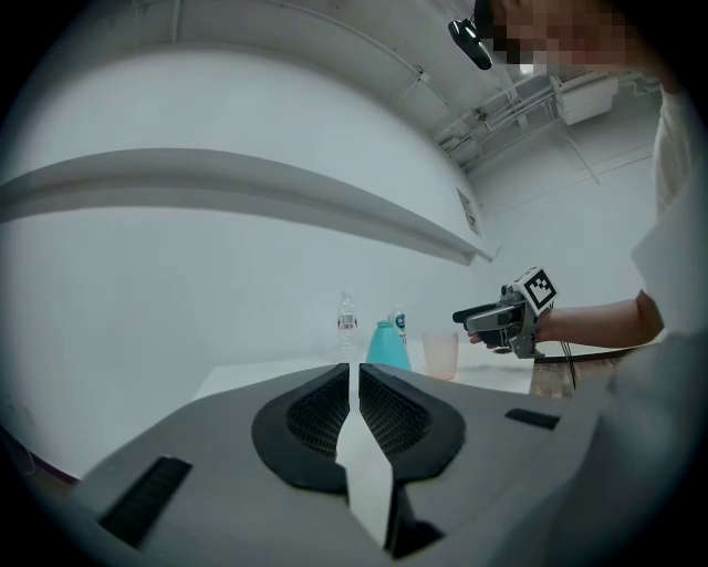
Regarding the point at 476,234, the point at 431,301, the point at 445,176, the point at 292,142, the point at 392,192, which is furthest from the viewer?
the point at 476,234

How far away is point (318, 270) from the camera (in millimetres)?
696

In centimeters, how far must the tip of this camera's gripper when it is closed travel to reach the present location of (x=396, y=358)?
13.8

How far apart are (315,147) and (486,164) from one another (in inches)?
119.65

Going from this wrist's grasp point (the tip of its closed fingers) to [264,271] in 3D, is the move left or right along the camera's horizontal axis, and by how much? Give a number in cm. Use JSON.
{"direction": "left", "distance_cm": 33.9}

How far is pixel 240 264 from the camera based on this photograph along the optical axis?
0.528 m

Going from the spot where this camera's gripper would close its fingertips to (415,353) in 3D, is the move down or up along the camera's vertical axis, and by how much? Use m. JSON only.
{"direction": "down", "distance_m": 0.194}

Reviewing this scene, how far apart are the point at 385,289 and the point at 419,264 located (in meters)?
0.405

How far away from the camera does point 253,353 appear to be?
50.0 centimetres

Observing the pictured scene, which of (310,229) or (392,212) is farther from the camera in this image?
(392,212)

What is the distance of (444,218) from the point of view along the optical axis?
119.3 cm

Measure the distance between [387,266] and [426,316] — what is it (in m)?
0.460

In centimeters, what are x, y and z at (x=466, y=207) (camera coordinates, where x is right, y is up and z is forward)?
(137.5, 91.4, 171.3)

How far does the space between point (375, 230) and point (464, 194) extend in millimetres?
1777

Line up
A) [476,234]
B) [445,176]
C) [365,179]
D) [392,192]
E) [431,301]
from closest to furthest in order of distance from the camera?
[365,179]
[392,192]
[431,301]
[445,176]
[476,234]

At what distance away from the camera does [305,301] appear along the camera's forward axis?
643 mm

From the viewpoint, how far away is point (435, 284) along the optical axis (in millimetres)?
1196

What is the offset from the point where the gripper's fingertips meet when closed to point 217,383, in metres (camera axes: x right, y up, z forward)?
(-0.327, -0.185, 0.177)

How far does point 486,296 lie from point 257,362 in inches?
89.50

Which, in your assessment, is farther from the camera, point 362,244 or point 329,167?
point 362,244

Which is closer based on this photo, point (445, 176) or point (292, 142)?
point (292, 142)

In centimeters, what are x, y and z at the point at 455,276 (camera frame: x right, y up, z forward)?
(95.2, 5.5, 142.5)

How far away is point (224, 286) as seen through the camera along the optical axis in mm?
485

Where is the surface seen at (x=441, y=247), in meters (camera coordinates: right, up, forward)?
(0.786, 0.310, 1.372)

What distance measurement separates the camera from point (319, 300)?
674 millimetres

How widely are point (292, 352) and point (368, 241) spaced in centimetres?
65.6

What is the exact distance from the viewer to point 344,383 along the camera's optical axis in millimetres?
94
